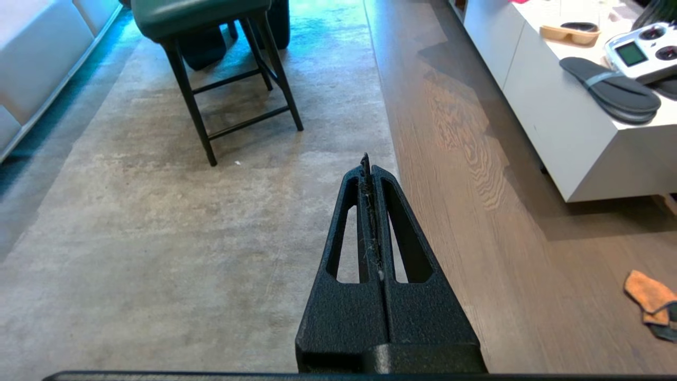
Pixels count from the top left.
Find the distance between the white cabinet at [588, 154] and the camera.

0.904 m.

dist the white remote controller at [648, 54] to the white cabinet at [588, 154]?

0.288 m.

